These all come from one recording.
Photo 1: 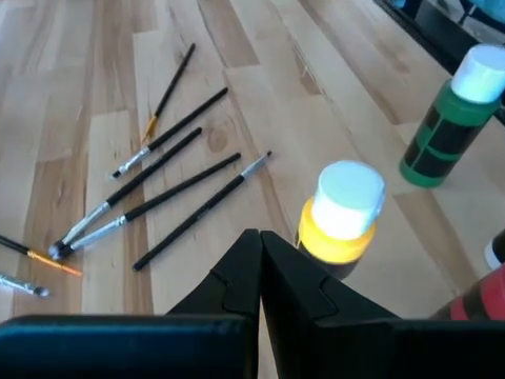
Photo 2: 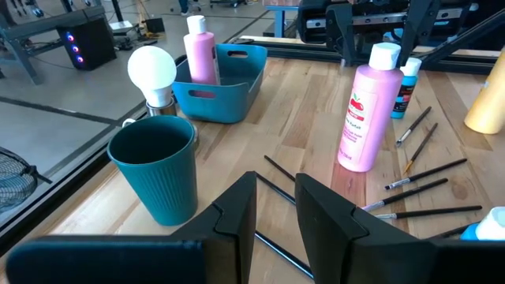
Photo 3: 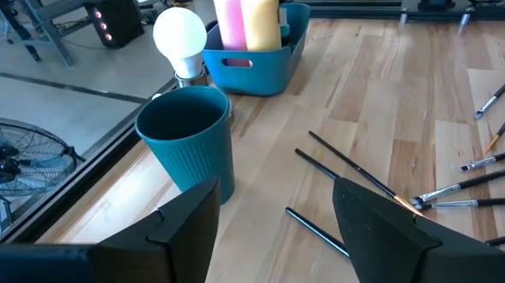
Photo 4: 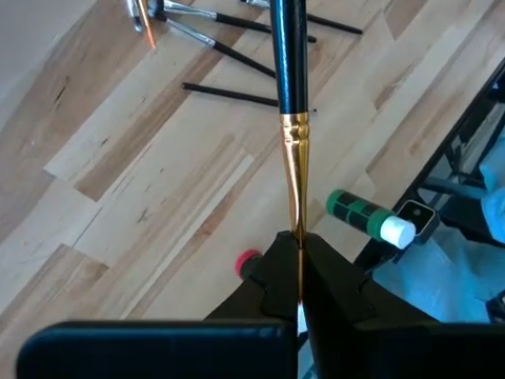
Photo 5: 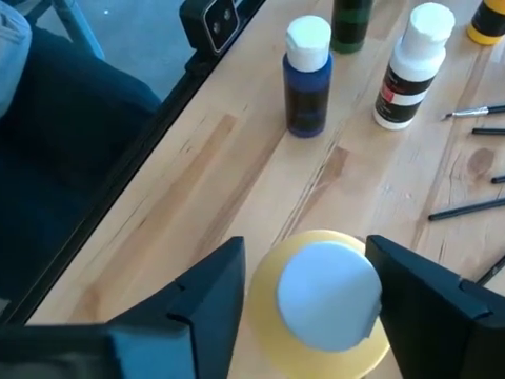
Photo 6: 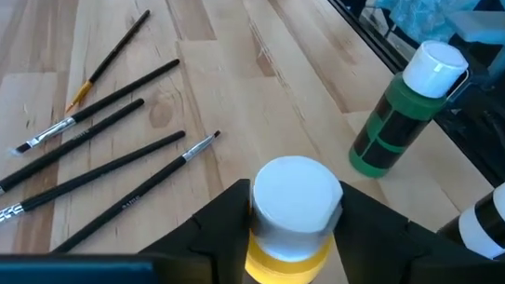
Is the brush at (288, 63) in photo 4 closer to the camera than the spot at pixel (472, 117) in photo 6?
Yes.
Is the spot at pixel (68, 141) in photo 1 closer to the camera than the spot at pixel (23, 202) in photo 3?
Yes.
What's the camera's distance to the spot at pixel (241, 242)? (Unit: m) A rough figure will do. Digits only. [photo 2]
0.06
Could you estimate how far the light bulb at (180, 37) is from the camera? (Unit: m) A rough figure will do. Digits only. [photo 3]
0.30
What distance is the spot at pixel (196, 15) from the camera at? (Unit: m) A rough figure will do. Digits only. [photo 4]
0.26
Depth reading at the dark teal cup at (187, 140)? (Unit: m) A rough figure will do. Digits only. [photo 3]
0.21
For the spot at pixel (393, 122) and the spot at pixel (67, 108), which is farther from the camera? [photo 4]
spot at pixel (393, 122)
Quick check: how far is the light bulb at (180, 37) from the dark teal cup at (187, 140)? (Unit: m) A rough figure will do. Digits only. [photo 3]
0.14
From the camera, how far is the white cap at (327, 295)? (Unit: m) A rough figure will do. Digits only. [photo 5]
0.08
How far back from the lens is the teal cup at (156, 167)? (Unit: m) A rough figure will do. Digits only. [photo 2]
0.22
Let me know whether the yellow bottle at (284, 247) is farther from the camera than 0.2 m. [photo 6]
No.
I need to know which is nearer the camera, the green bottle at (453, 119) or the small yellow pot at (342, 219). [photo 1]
small yellow pot
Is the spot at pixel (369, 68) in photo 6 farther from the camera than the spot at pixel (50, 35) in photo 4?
Yes.
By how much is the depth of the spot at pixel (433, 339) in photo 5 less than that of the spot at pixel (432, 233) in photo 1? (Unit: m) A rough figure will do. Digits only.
0.18
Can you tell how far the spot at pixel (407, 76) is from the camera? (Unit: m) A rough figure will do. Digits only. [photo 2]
0.40
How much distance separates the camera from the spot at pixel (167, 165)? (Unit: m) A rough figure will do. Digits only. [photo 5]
0.29
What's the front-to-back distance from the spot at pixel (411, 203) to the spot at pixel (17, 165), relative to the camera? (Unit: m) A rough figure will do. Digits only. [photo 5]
0.18
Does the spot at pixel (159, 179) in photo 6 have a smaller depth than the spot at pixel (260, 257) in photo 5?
Yes.
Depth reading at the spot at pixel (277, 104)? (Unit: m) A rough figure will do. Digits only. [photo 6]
0.26
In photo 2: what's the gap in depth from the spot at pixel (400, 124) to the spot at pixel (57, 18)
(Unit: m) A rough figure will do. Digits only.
2.50
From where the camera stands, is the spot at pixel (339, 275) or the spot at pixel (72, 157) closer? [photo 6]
spot at pixel (339, 275)
